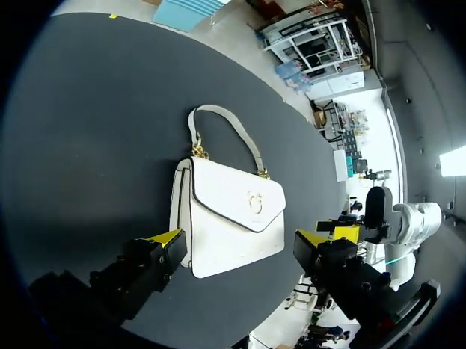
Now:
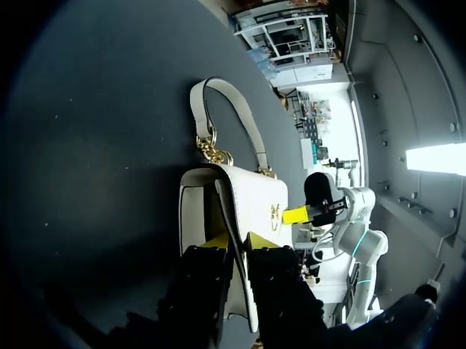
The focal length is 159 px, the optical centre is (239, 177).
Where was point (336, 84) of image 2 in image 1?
[370, 91]
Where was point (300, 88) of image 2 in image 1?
[336, 99]
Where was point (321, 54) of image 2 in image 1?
[350, 62]
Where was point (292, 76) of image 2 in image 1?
[327, 88]
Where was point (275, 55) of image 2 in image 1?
[307, 67]
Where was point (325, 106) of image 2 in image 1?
[361, 116]
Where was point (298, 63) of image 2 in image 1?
[330, 73]
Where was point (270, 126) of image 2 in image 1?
[280, 137]
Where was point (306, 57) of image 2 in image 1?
[337, 67]
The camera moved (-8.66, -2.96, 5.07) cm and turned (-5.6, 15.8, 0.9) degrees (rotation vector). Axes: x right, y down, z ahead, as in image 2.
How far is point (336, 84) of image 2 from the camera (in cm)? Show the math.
In image 1: (370, 91)
Lens distortion: too large to triangulate
Depth by eye ≈ 406.4 cm
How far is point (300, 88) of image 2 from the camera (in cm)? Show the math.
In image 1: (336, 99)
Lens distortion: too large to triangulate
Depth by eye ≈ 467.0 cm
